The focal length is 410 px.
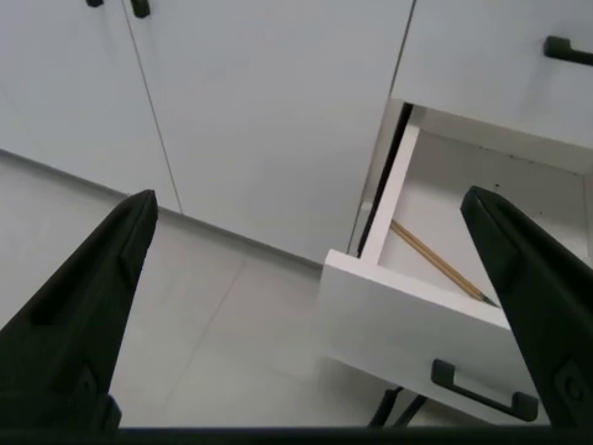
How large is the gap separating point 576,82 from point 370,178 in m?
0.260

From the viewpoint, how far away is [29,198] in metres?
0.977

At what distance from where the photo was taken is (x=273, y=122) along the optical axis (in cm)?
57.2

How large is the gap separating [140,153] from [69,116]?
158mm

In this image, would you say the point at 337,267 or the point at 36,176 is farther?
the point at 36,176

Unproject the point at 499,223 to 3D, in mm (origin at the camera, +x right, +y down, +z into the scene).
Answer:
(56, 0, 113)

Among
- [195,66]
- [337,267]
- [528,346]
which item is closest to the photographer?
[528,346]

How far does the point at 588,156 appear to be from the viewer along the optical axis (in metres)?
0.603

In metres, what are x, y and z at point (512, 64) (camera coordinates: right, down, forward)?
(0.213, -0.156, 0.406)

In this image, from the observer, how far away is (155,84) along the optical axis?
610 millimetres

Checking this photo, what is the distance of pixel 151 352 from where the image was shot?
76.6cm

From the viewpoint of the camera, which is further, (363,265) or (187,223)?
(187,223)

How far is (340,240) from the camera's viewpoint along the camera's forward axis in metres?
0.711

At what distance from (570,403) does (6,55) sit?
2.977ft

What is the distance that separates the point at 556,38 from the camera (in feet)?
1.224

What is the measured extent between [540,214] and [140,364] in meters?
0.734

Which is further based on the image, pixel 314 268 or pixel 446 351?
pixel 314 268

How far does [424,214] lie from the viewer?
1.896ft

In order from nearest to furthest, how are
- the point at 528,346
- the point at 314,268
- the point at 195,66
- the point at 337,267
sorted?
the point at 528,346
the point at 337,267
the point at 195,66
the point at 314,268

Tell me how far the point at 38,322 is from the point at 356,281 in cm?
26.8

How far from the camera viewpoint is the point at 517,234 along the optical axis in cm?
10.8

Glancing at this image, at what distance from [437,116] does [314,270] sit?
1.295ft

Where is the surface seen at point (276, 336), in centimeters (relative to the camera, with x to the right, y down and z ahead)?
(-4.1, 22.1, 77.7)
